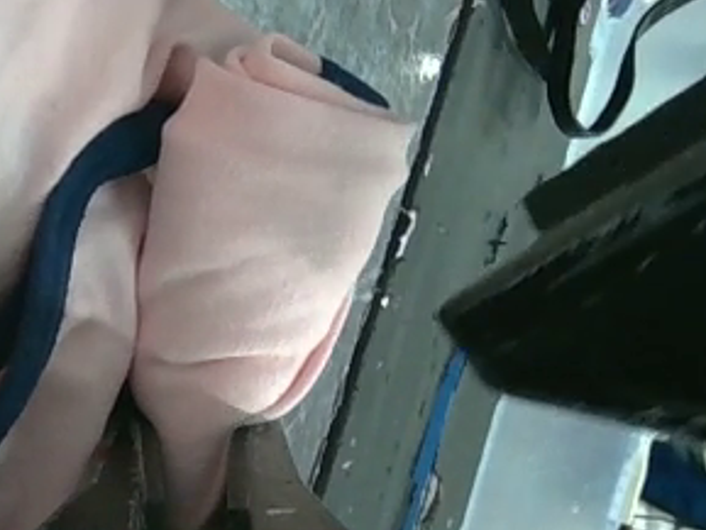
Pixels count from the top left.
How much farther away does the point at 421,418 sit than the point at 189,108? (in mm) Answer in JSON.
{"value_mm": 154}
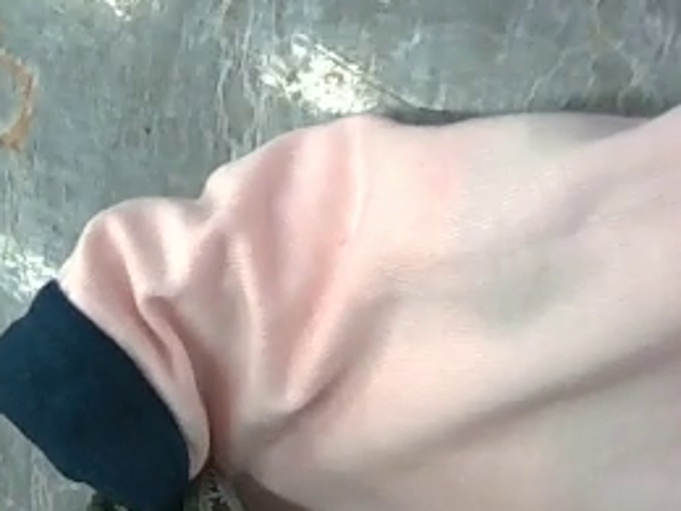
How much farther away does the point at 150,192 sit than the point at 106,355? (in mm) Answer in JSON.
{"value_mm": 23}
